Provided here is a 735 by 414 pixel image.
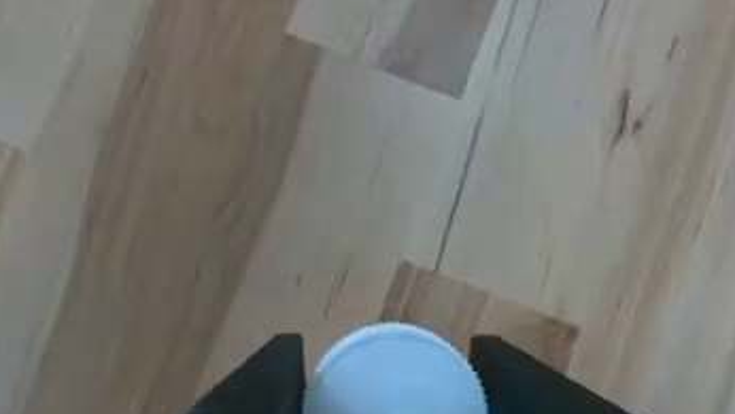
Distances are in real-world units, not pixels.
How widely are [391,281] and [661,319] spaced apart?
63 mm

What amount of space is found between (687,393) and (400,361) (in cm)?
9.6

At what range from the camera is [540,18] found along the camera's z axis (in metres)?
0.168

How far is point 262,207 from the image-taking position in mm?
158

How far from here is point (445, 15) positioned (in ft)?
0.546

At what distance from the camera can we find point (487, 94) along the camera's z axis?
165mm

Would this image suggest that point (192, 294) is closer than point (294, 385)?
No

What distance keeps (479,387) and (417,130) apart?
3.17 inches

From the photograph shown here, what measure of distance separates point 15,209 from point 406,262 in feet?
0.298

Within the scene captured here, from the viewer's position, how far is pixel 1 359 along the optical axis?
15.0 cm

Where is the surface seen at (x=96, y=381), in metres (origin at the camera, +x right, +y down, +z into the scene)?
(-0.061, 0.039, 0.151)

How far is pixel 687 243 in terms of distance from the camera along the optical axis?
0.162 metres

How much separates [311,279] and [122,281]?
1.70 inches

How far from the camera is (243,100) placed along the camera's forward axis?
0.161 metres

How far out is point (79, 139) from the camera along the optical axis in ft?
0.517

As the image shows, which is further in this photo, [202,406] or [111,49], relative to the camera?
[111,49]

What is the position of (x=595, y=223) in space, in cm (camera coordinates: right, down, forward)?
(5.3, 0.4, 16.2)

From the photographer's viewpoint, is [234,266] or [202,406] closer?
[202,406]

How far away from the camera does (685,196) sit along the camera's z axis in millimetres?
164

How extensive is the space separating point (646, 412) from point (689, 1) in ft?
0.321

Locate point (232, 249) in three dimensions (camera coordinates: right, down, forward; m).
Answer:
(-0.031, 0.010, 0.156)
